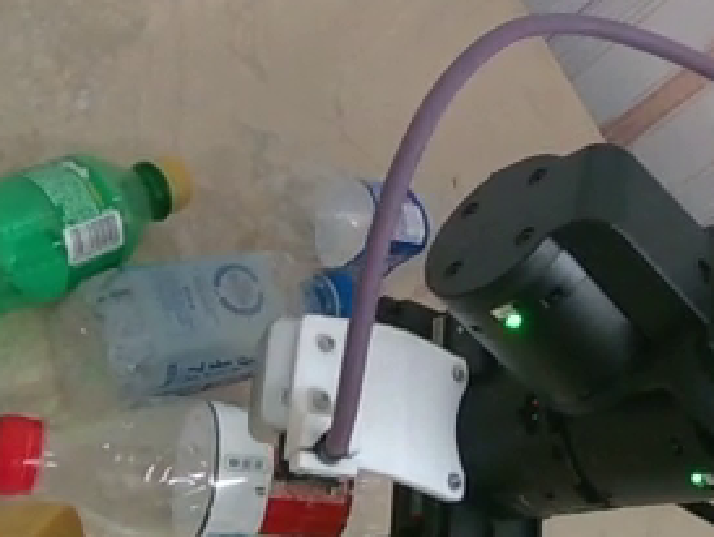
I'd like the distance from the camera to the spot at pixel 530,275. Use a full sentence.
Seen from the camera, the spot at pixel 530,275 lies at a depth of 0.282 m.
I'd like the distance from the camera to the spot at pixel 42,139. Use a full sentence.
Seen from the camera, the spot at pixel 42,139 lies at a depth of 0.544 m.
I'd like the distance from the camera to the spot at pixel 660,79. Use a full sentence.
Seen from the camera, the spot at pixel 660,79 lies at a depth of 0.910 m.
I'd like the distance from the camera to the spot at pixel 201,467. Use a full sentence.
Seen from the camera, the spot at pixel 201,467 lies at a depth of 0.443 m.
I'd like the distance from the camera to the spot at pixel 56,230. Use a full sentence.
Seen from the camera, the spot at pixel 56,230 lies at a depth of 0.453 m.
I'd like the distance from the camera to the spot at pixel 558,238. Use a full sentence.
Seen from the camera, the spot at pixel 558,238 lies at a depth of 0.281 m.
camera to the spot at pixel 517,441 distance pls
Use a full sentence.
The camera depth at the spot at pixel 517,441 is 0.358 m.
